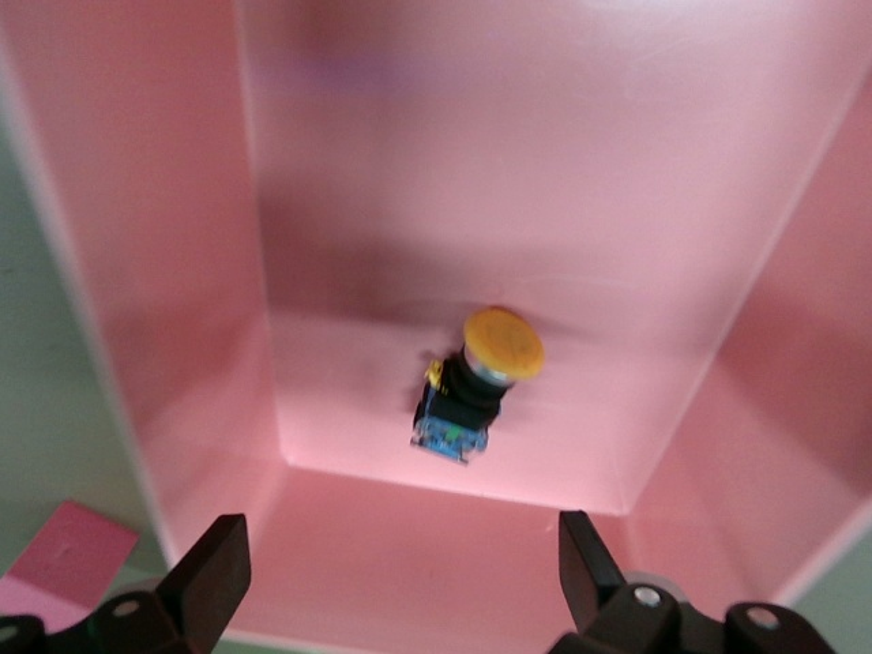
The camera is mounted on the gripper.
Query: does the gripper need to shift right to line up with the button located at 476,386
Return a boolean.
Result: True
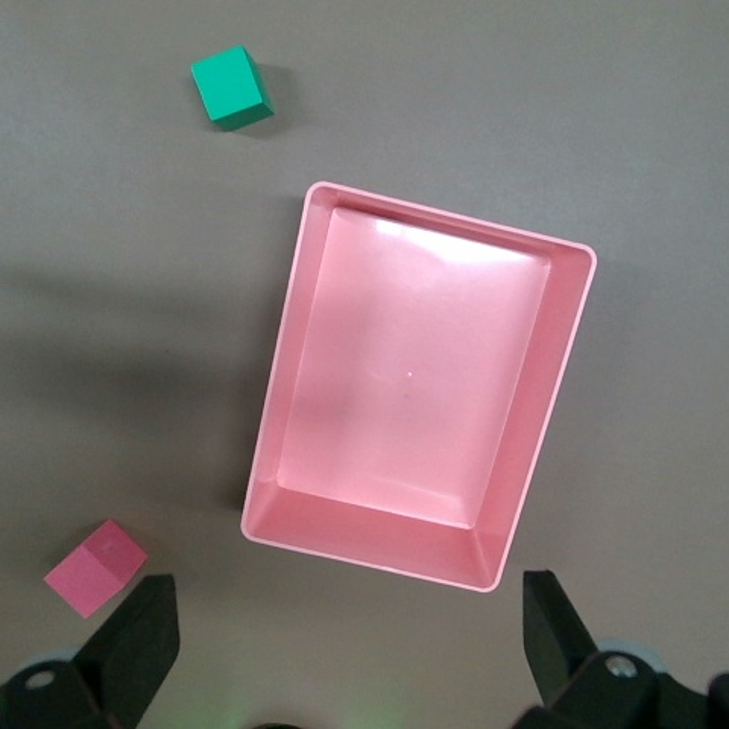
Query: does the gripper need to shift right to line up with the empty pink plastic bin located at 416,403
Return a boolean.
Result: True
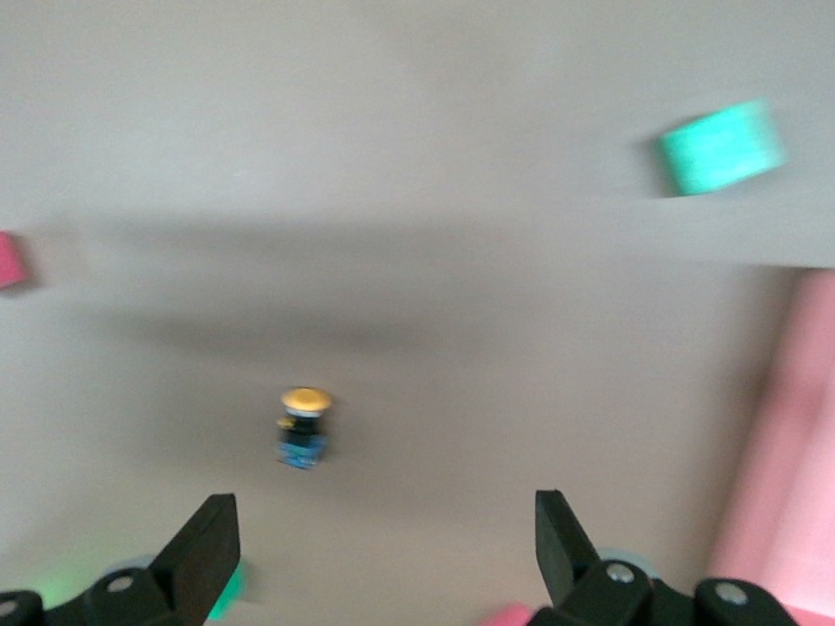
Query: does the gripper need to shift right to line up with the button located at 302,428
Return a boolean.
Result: False
